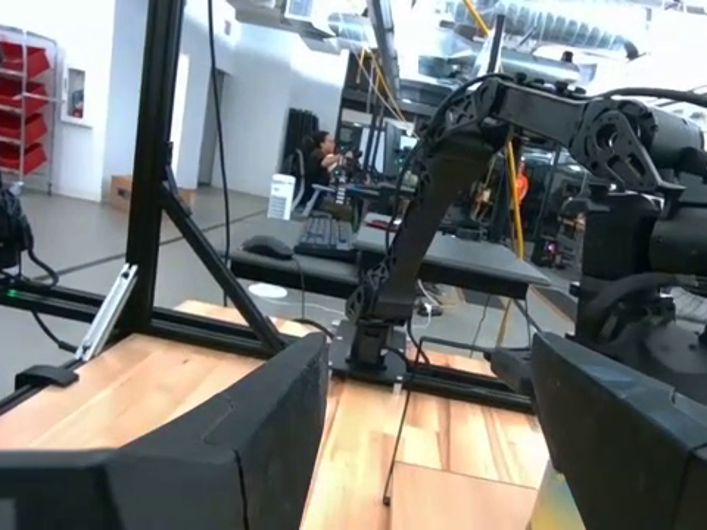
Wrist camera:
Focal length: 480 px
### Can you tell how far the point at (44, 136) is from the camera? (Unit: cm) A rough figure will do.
497 cm

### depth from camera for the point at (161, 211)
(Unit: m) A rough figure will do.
0.72 m

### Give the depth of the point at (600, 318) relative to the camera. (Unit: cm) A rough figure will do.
33 cm

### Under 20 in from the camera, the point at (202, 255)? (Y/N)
N

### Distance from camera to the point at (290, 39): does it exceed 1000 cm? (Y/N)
N

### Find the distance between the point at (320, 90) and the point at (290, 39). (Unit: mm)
611 mm

